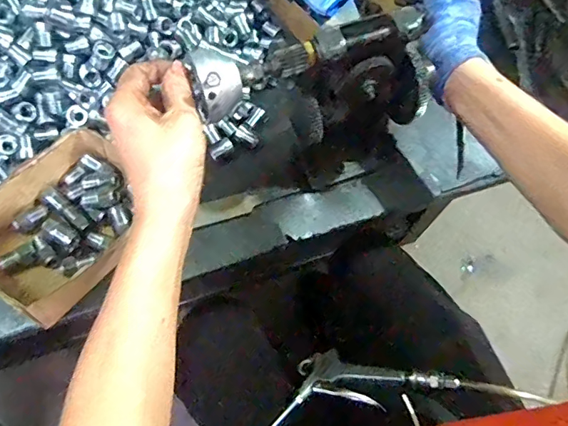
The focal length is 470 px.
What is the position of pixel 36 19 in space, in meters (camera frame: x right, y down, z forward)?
(-0.246, -0.191, 0.460)

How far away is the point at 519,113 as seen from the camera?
434 mm

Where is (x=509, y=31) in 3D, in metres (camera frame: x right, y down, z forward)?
(0.291, -0.234, 0.637)

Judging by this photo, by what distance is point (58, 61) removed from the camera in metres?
0.471

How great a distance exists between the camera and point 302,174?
0.516m

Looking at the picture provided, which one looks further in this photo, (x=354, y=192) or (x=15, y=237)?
(x=354, y=192)

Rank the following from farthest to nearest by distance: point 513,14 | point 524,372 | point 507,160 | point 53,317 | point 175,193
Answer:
1. point 524,372
2. point 513,14
3. point 507,160
4. point 53,317
5. point 175,193

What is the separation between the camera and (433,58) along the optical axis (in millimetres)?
463

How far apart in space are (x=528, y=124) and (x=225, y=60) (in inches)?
10.77

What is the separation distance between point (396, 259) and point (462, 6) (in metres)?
0.304

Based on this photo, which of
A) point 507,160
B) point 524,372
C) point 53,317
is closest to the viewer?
point 53,317

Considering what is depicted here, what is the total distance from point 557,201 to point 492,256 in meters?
0.790

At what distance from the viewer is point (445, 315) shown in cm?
59.7

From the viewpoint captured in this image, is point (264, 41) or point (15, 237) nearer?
point (15, 237)

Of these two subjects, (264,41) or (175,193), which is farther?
(264,41)

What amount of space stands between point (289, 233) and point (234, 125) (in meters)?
0.133

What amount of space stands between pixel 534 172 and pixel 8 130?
50.0 centimetres

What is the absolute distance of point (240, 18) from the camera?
558 mm

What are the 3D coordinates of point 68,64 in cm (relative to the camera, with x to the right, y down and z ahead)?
(-22.1, -15.1, 47.5)

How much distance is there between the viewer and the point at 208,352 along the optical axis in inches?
22.79

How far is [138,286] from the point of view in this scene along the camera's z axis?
0.292 m

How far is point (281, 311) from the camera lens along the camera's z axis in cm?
61.3

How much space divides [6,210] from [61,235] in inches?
2.42
